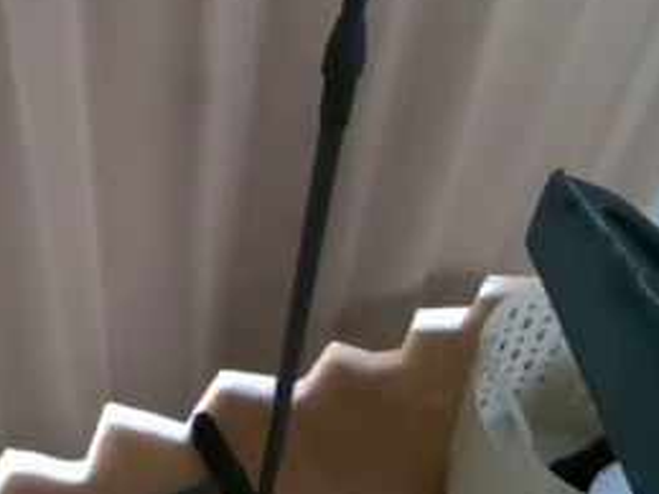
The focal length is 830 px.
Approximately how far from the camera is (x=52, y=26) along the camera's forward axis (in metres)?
0.78

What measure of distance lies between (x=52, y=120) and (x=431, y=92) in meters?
0.54

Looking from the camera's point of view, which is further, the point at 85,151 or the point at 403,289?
the point at 403,289

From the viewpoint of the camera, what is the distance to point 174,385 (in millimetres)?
1295

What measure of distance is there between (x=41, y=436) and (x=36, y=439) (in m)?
0.01

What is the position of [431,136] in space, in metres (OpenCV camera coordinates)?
(0.135, -0.156, 1.219)

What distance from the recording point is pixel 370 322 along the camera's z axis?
148.2 centimetres

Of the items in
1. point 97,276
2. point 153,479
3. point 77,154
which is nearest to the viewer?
point 77,154

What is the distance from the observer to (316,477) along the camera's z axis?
1.36m

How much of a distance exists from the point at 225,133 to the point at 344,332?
1.866 ft

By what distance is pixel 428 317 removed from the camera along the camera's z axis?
1.66 meters

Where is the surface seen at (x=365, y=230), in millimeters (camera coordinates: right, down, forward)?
(47, -26, 1338)

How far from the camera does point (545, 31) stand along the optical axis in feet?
3.96

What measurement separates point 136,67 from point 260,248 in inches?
16.51

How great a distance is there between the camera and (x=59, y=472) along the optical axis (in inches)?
50.12

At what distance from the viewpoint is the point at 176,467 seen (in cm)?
132.7

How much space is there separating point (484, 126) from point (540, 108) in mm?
97

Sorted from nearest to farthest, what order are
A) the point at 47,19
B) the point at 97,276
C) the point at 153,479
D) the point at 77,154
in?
the point at 47,19 → the point at 77,154 → the point at 97,276 → the point at 153,479

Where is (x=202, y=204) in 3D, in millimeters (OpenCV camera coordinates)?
(-168, -54, 1063)

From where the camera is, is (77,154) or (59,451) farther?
(59,451)

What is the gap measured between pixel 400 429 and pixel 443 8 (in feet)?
2.37

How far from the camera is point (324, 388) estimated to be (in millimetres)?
1503

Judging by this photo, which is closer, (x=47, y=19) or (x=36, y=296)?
(x=47, y=19)
